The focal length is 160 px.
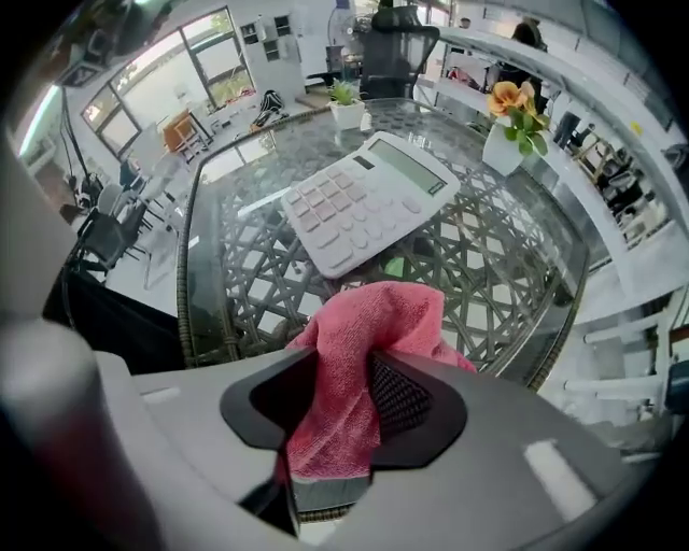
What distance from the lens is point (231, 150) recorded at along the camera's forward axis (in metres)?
0.277

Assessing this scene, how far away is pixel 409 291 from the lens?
4.00 inches

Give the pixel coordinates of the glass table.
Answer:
(187, 258)

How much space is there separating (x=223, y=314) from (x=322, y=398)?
0.422 feet

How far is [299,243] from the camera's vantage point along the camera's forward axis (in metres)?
0.166

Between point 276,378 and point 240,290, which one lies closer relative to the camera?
point 276,378

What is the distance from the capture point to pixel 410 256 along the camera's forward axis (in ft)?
0.497

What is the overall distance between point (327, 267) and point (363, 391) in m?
0.091

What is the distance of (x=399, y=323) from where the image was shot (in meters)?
0.099

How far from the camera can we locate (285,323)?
0.134 metres

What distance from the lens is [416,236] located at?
0.525 ft

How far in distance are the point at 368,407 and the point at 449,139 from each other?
17.56 inches

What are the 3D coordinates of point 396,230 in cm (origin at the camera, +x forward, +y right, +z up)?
(12.4, 4.1, 3.1)

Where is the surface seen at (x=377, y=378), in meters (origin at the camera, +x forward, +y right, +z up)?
(0.083, 0.018, -0.064)

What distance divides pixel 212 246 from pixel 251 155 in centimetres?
21.5

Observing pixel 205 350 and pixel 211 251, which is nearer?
pixel 205 350

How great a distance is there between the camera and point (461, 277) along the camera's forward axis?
139 mm
